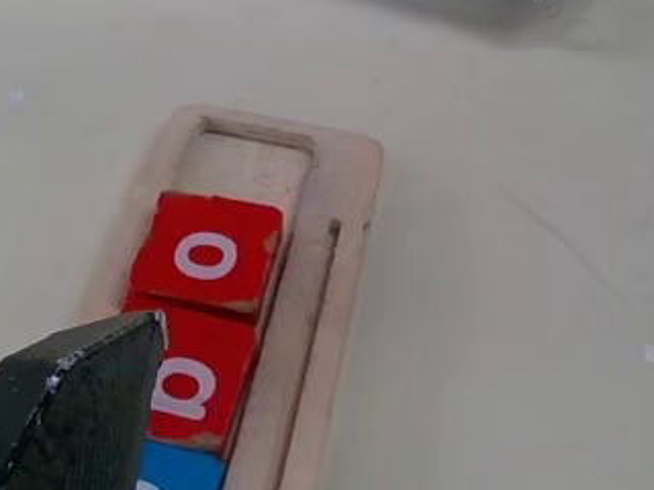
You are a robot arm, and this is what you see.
The distance between the lens and pixel (297, 323) is 7 inches.
A straight line from pixel (17, 278) to pixel (250, 125) would be 3 inches long.
In the real scene, pixel (142, 243) and pixel (50, 425) are separated by 5 inches, point to point.
From the camera's viewpoint, the closer of pixel (250, 125) and pixel (50, 425) is pixel (50, 425).
Measured from the camera, pixel (176, 229) is 8 inches away.
Of the two, pixel (17, 278) and pixel (405, 68), the one nearest the camera is pixel (17, 278).
